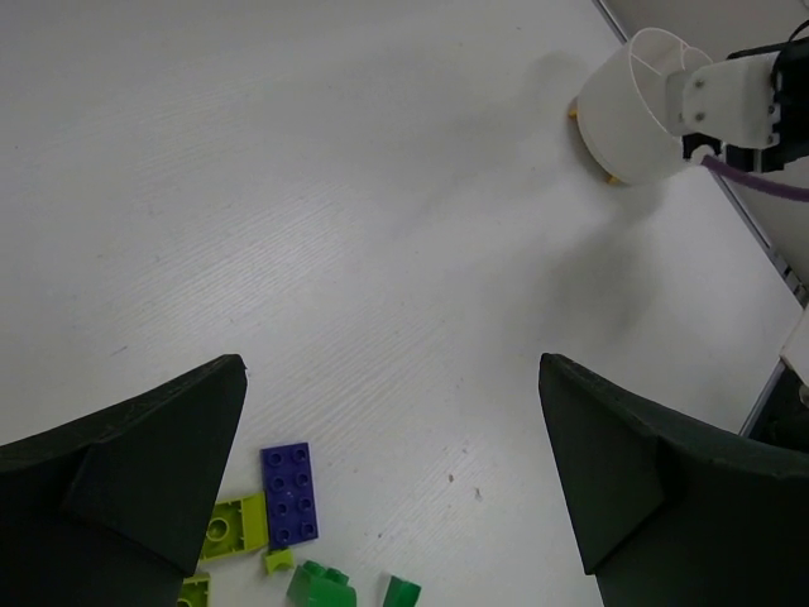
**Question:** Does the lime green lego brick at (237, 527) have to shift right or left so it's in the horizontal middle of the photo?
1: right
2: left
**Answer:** 1

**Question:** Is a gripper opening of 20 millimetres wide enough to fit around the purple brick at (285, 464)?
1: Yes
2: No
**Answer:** 2

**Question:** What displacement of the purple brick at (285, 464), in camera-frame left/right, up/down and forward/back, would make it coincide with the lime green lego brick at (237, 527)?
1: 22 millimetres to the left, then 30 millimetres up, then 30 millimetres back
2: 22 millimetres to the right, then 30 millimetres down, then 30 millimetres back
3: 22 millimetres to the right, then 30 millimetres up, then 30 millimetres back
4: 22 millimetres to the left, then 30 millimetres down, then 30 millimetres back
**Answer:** 4

